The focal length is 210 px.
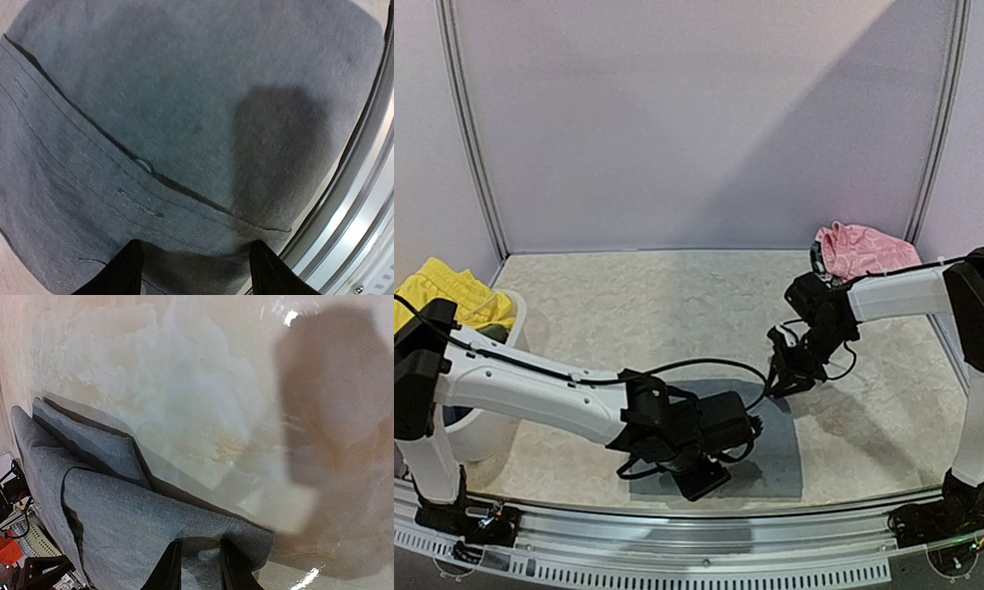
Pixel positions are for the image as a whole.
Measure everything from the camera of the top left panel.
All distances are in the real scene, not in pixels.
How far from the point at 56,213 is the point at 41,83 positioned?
0.069 metres

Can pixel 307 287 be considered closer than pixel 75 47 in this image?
Yes

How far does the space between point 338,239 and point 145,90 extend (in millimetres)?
151

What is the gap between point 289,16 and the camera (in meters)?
0.079

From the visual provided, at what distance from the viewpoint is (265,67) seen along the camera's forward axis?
0.268ft

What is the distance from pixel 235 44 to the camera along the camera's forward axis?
0.081 m

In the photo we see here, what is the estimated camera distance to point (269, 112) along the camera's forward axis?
0.082 meters

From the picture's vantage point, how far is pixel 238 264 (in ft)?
0.286

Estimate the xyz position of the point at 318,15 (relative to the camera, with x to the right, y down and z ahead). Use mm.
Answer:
(60, -63, 78)

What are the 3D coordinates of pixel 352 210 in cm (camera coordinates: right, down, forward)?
(10.5, 4.4, 10.9)

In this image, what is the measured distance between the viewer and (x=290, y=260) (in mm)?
117

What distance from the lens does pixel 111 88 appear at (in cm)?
8.3

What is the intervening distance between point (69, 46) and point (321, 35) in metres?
0.124

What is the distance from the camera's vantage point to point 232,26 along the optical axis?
0.265ft

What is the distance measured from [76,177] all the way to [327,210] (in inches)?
5.70

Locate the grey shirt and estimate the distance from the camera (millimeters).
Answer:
(185,92), 82 millimeters

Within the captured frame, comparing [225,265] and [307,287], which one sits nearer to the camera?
[307,287]
